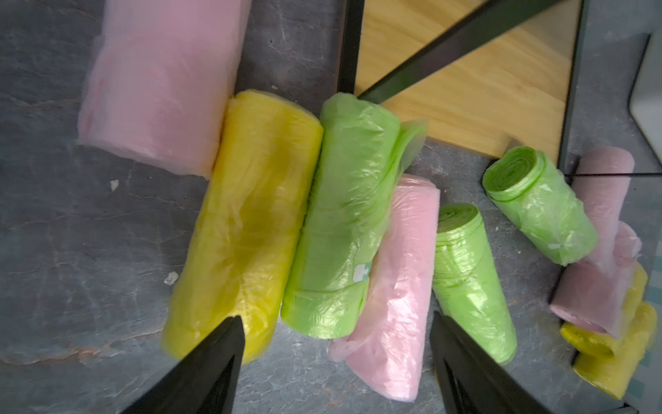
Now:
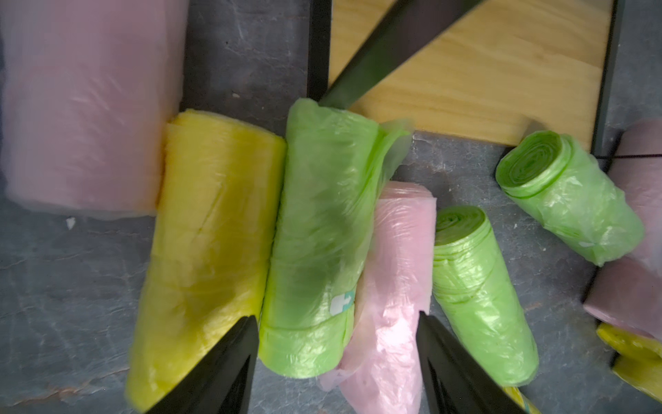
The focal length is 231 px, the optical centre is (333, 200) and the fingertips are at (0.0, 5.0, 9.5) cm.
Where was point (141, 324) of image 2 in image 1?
[189, 274]
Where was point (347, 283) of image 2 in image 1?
[367, 254]
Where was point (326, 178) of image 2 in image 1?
[358, 160]
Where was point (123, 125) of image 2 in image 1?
[200, 92]
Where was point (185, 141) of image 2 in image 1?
[247, 114]
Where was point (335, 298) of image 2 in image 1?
[357, 266]
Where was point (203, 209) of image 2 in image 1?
[256, 174]
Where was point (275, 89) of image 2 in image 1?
[307, 86]
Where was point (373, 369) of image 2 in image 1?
[383, 337]
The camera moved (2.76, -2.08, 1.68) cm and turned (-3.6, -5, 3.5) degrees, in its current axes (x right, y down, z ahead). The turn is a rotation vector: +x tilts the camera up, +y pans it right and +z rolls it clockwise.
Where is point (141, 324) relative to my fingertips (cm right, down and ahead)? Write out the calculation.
Same point in image 1: (189, 274)
Lens distortion: small
With the camera's turn undone = (189, 274) rotated by (3.6, 5, -3.5) degrees = (222, 263)
Parallax in x = 222 − 141 = 81 px
Pixels from centre = 222 − 333 = -111 px
Depth = (focal length × move right − pixels from centre × move ahead) ÷ parallax = (231 × 2.76 − (-111) × 1.68) ÷ 81 = (637.56 − (-186.48)) ÷ 81 = 824.04 ÷ 81 = 10.2 cm
Right of the camera ≈ -8.5 cm
Down from the camera ≈ 5.1 cm
From the fingertips = (right, down, depth) − fingertips = (-8.5, 5.1, 10.2) − (0.0, 5.0, 9.5) = (-8.5, 0.1, 0.7) cm
Between the fingers? no
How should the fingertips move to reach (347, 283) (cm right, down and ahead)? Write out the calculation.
Same point in image 1: (367, 254)
Lens distortion: small
With the camera's turn undone = (367, 254) rotated by (3.6, 5, -3.5) degrees = (390, 237)
Parallax in y = 237 − 283 = -46 px
Pixels from centre = 237 − 200 = 37 px
Depth = (focal length × move down − pixels from centre × move ahead) ÷ parallax = (231 × (-2.08) − 37 × 1.68) ÷ (-46) = (-480.48 − 62.16) ÷ (-46) = -542.64 ÷ (-46) = 11.8 cm
Right of the camera ≈ 0.7 cm
Down from the camera ≈ 3.9 cm
From the fingertips = (right, down, depth) − fingertips = (0.7, 3.9, 11.8) − (0.0, 5.0, 9.5) = (0.7, -1.1, 2.3) cm
Between the fingers? no
